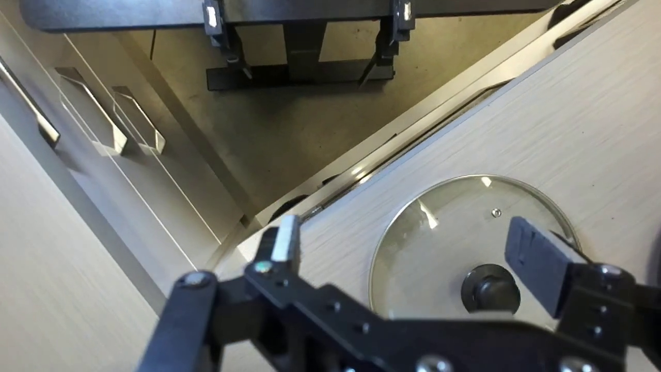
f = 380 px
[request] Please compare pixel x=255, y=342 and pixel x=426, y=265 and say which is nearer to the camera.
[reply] I'd say pixel x=255, y=342.
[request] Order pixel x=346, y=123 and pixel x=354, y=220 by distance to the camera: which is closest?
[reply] I'd say pixel x=354, y=220.
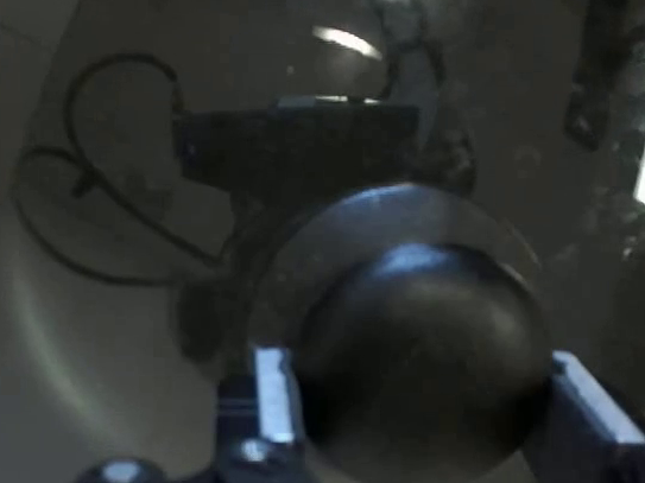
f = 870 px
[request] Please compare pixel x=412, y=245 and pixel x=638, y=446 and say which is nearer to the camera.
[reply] I'd say pixel x=638, y=446.
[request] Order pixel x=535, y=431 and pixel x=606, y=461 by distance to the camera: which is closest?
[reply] I'd say pixel x=606, y=461.
